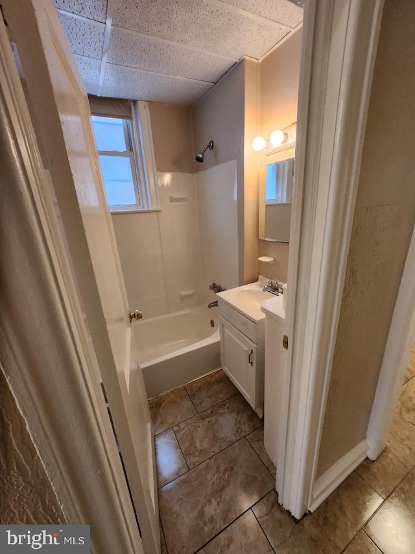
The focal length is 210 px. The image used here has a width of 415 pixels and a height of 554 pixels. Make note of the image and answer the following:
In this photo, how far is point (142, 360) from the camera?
6.71 ft

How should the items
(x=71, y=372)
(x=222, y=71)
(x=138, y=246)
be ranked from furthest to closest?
(x=138, y=246) > (x=222, y=71) > (x=71, y=372)

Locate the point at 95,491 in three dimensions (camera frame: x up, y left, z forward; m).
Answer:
(-0.38, 0.20, 0.37)

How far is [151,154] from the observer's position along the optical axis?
200 cm

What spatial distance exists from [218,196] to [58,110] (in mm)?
1656

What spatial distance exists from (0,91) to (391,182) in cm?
90

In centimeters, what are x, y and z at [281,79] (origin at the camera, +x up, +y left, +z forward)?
(124, -46, 132)

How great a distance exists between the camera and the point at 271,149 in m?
1.46

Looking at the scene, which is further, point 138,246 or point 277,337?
point 138,246

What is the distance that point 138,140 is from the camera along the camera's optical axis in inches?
79.4

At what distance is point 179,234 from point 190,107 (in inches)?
47.8

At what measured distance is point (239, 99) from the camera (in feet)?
4.88

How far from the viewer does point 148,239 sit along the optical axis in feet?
7.13

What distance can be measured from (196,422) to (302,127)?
167cm

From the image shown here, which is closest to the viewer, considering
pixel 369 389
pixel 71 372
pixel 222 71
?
pixel 71 372

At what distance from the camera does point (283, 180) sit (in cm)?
144

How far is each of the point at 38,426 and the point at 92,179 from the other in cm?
66

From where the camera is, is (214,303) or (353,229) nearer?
(353,229)

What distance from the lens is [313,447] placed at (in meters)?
0.85

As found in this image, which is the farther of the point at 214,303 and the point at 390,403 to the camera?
the point at 214,303

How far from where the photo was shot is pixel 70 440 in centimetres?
33

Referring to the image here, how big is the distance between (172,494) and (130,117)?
2.81m

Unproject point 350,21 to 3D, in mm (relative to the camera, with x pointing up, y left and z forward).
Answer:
(537, -300, 442)
